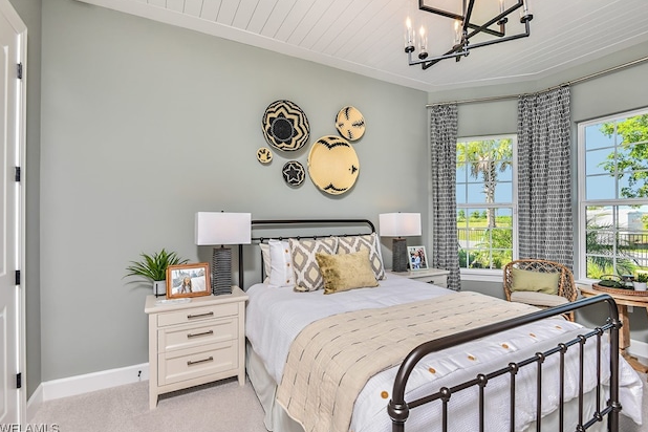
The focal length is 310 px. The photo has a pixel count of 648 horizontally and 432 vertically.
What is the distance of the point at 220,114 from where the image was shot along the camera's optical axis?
290 centimetres

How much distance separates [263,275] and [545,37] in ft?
11.2

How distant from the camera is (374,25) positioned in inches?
108

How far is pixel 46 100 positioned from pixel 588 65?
16.4 feet

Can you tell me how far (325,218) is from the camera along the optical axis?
134 inches

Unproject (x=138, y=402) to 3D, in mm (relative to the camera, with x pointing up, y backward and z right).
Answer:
(-1344, -2255, -1337)

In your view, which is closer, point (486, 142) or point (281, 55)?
point (281, 55)

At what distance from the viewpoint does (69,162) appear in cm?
236

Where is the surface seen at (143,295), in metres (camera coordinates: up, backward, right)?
(-0.66, -2.59, -1.50)

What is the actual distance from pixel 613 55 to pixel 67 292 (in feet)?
17.5

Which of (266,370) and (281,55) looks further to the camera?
(281,55)

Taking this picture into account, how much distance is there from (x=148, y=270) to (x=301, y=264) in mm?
1249

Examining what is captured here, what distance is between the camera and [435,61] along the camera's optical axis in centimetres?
190

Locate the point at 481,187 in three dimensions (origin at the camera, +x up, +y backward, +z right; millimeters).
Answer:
(367, -4040, 2016)

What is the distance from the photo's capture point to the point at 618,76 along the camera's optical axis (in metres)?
3.14

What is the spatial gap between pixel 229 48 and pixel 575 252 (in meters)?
4.20

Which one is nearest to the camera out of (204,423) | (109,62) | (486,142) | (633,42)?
(204,423)

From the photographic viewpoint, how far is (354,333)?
1.58m

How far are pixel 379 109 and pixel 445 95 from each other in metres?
1.02

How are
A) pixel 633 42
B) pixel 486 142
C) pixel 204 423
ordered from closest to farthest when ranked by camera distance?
pixel 204 423, pixel 633 42, pixel 486 142

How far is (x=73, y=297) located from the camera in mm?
2364

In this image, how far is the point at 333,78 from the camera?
3.48m
